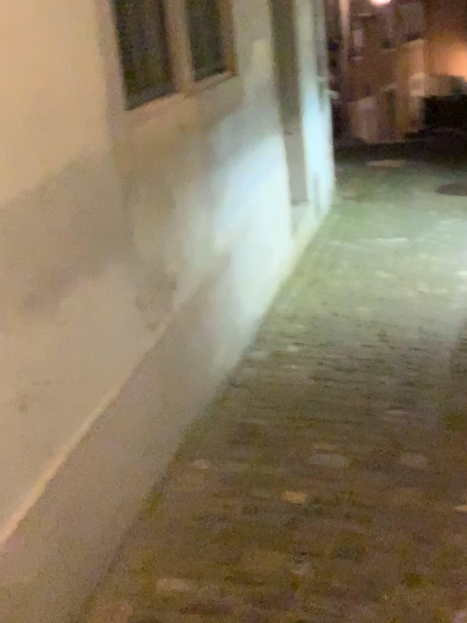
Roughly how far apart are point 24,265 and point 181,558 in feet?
2.80

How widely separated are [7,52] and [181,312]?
141cm

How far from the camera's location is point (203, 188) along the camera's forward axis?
3485 millimetres

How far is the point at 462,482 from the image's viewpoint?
2.57 metres

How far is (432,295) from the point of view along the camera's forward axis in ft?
14.4

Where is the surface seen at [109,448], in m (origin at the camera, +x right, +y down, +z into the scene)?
(-0.31, 0.34, 2.39)

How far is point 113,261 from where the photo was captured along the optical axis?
8.20 feet

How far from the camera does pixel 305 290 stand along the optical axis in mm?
4616

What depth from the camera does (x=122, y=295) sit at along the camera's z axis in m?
2.55

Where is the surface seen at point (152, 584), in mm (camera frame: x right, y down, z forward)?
(-186, 627, 2211)

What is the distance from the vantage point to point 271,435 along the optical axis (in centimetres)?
300

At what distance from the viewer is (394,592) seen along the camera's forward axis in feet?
6.89

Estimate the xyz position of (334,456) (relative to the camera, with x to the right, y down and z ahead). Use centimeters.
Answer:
(31, 44, 281)

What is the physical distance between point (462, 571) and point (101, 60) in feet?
5.23

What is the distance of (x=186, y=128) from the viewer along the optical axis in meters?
3.29
